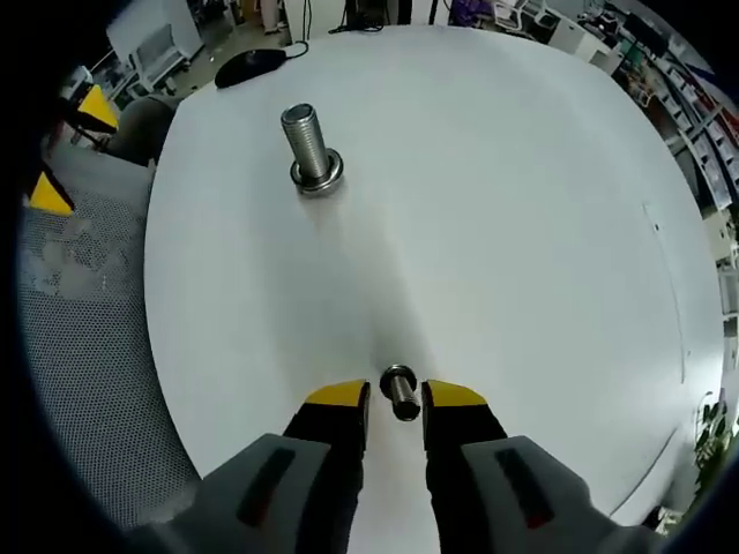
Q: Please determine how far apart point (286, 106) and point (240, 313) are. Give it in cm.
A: 20.6
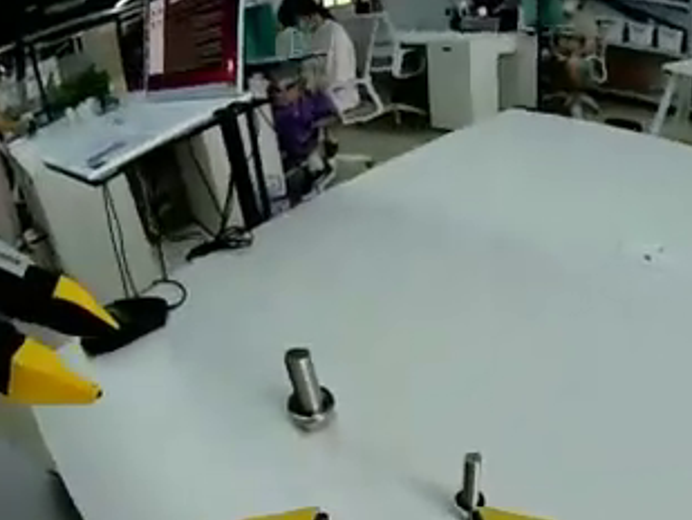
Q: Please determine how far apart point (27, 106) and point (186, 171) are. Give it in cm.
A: 235.4
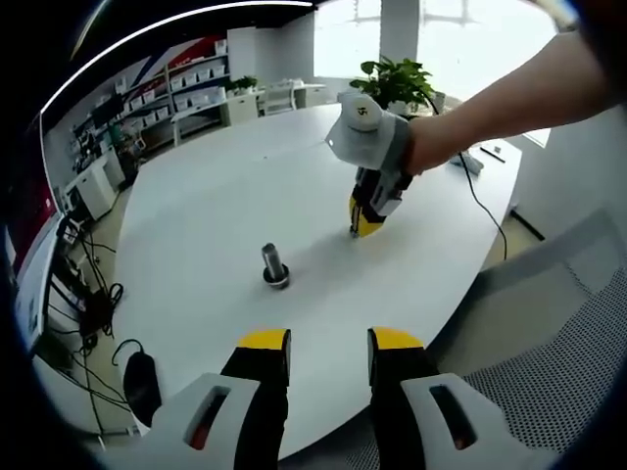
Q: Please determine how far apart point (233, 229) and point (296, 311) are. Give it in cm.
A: 20.0
